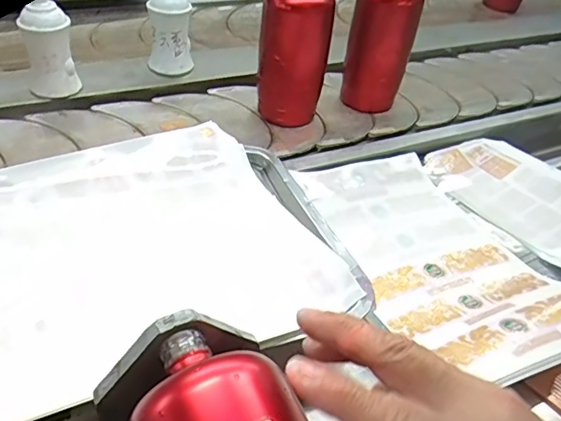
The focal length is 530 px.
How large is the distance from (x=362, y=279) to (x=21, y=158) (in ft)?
1.320

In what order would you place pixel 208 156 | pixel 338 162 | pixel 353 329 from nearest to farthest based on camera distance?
pixel 353 329
pixel 208 156
pixel 338 162

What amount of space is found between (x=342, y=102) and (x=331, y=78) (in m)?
0.078

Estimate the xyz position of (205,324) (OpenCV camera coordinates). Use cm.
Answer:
(-4.2, 6.4, 29.6)

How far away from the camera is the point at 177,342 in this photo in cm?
28.6

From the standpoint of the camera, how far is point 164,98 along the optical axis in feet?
2.340

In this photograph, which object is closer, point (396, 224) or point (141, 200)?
point (141, 200)

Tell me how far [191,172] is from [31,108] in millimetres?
259

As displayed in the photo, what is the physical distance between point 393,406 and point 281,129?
510 millimetres

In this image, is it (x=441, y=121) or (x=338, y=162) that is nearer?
(x=338, y=162)

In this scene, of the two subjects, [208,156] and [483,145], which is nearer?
[208,156]

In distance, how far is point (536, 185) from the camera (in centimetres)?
63.7

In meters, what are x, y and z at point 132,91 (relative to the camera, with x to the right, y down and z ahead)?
(-0.198, -0.158, 0.713)

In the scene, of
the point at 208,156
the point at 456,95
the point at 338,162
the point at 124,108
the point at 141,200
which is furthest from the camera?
the point at 456,95

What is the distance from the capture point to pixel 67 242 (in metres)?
0.448

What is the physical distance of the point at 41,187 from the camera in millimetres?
486

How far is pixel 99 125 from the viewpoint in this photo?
647 mm

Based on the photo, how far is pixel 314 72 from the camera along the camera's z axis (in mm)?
652

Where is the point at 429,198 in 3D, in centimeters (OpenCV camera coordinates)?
(17.4, -1.4, 61.9)

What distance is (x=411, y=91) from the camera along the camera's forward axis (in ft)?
2.663

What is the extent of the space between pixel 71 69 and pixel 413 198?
1.455 ft

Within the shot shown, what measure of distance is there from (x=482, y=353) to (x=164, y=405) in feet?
0.870

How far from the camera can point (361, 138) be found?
2.219ft
